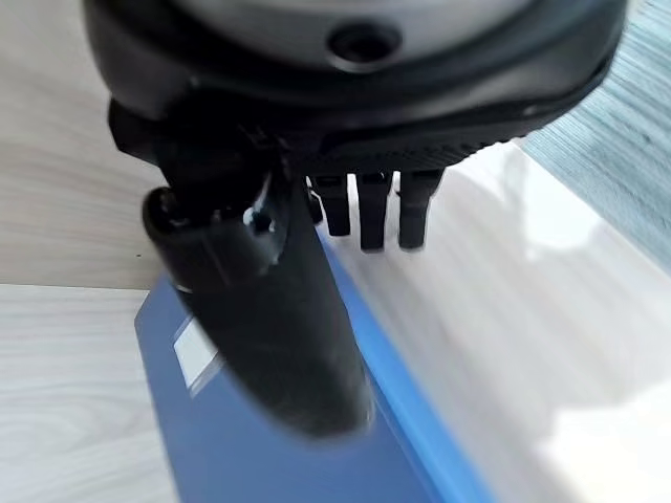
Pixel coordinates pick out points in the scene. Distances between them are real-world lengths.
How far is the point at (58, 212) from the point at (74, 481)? 0.200 m
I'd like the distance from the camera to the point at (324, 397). 0.083 m
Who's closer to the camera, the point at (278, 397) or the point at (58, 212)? The point at (278, 397)
